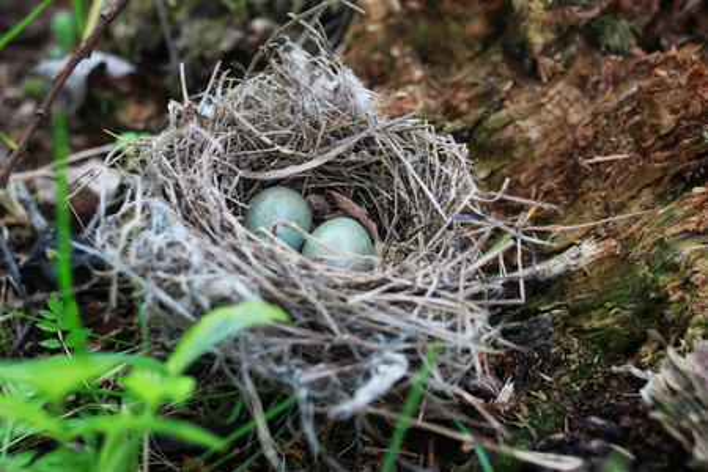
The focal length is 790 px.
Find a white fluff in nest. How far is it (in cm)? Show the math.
Location: (326, 82)
Edges: (279, 54), (372, 110)
Size in pixels = √((372 - 279)² + (110 - 54)²) = 109 px
Physical size ≈ 4.4 cm
Distance from the camera = focal length × physical size / size in pixels = 790 × 4.4 / 109 = 31.9 cm
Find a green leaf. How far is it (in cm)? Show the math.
Location: (145, 427)
Edges: (70, 420), (222, 441)
Size in pixels = √((222 - 70)² + (441 - 420)²) = 153 px
Physical size ≈ 3.9 cm
Distance from the camera = focal length × physical size / size in pixels = 790 × 3.9 / 153 = 20.1 cm
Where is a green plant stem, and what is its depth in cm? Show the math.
Location: (65, 225)
Edges: (59, 109), (77, 351)
Size in pixels = √((77 - 59)² + (351 - 109)²) = 243 px
Physical size ≈ 7.2 cm
Distance from the camera = focal length × physical size / size in pixels = 790 × 7.2 / 243 = 23.4 cm
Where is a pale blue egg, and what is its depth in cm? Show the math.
Location: (342, 244)
Edges: (307, 241), (373, 249)
Size in pixels = √((373 - 307)² + (249 - 241)²) = 66 px
Physical size ≈ 2.5 cm
Distance from the camera = focal length × physical size / size in pixels = 790 × 2.5 / 66 = 29.9 cm
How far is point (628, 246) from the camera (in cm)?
30.1
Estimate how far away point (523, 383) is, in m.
0.279
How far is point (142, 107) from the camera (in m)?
0.431
